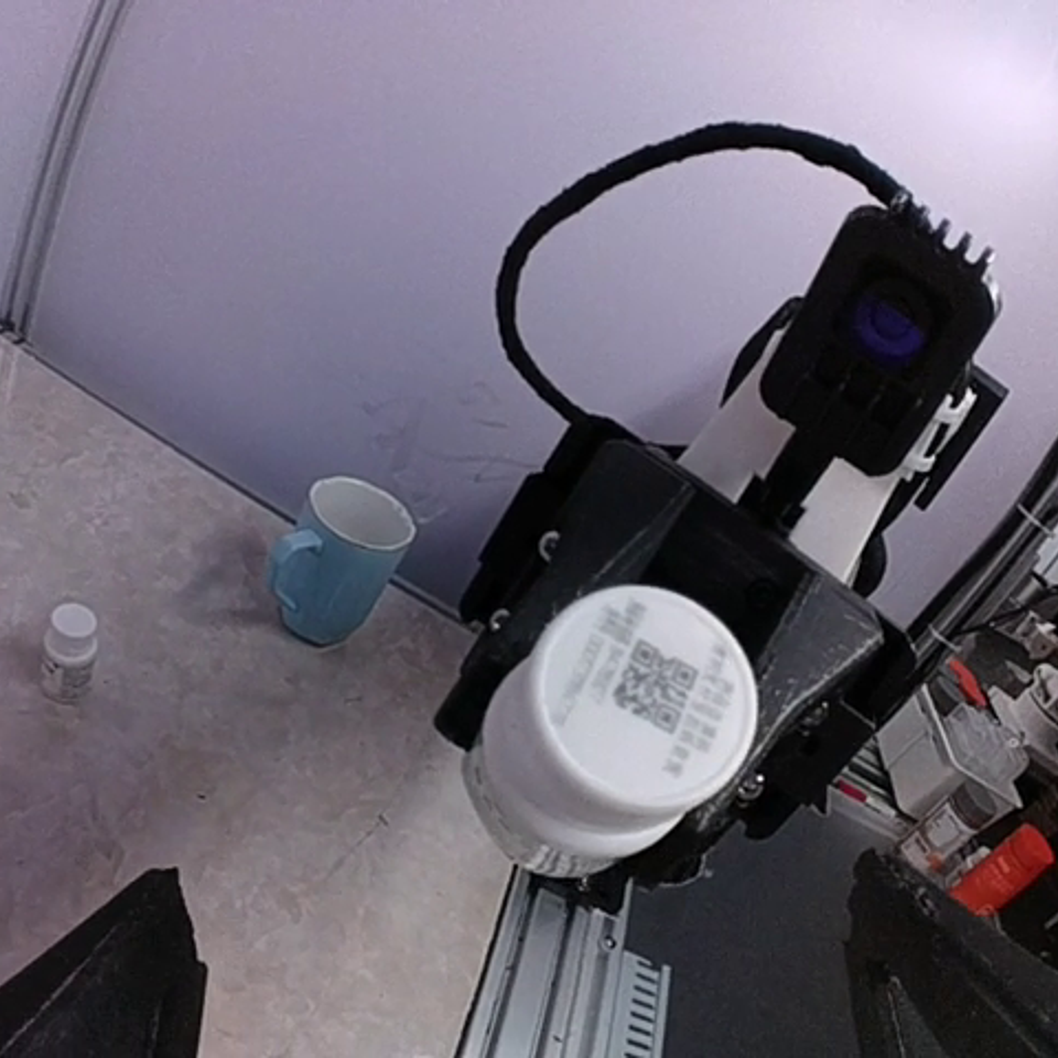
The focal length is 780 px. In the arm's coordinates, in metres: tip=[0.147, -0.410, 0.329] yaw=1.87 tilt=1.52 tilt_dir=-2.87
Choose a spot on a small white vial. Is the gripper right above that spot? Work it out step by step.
Small white vial: at (71, 640)
Spot straight below the gripper: (521, 915)
Offset right in the image ~ -0.155 m
Offset up in the image ~ 0.267 m
Image right, in the arm's axes = (cos(yaw), sin(yaw)) = (cos(1.87), sin(1.87)) = (-0.295, 0.956)
Image up, in the arm's axes = (-sin(yaw), cos(yaw)) = (-0.956, -0.295)
Move = offset right * image right + offset up * image up = -0.155 * (-0.295, 0.956) + 0.267 * (-0.956, -0.295) = (-0.210, -0.227) m
Goal = tip + move = (0.147, -0.410) + (-0.210, -0.227) = (-0.063, -0.637) m
Distance to move = sqrt((-0.210)**2 + (-0.227)**2) = 0.309 m
Lined up (within 0.02 m)? 0.309 >= 0.02, so no
